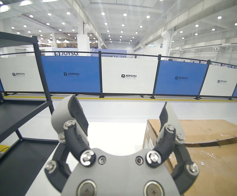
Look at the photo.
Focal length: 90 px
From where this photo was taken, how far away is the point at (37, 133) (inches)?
It's 44.3 inches away.
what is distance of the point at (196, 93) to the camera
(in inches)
I'd say 99.1 inches.
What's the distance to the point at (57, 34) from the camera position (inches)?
Its depth is about 187.3 inches.
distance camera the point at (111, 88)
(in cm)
About 244.3 centimetres from the camera.
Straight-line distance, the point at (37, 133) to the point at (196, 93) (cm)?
That's roughly 369.5 centimetres.
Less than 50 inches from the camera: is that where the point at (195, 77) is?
No.
